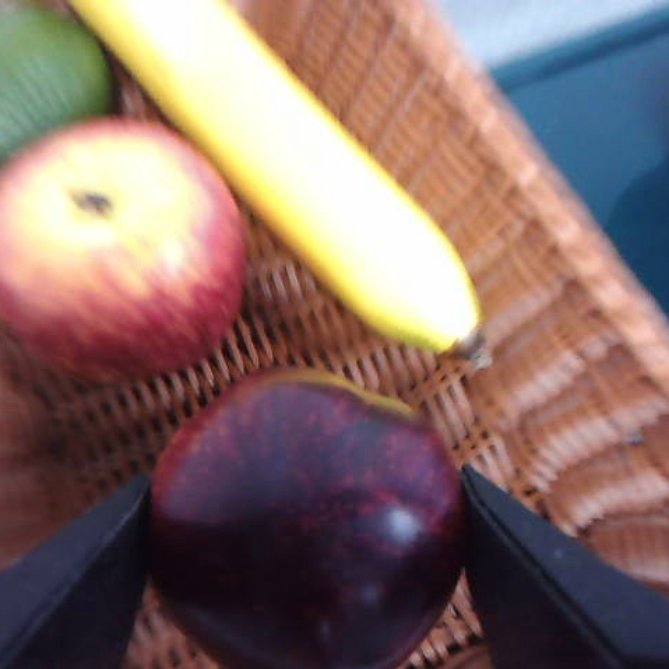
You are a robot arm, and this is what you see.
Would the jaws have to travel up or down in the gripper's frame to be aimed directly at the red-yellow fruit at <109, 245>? up
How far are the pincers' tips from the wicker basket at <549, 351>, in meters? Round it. around 0.09 meters
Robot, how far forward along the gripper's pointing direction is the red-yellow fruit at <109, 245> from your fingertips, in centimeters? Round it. around 5 centimeters
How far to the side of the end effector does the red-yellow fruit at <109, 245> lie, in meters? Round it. 0.05 meters left
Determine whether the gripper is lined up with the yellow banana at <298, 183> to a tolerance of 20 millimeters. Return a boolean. false
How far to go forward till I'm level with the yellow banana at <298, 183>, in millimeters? around 92 millimeters
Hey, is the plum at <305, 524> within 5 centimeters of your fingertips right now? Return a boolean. true
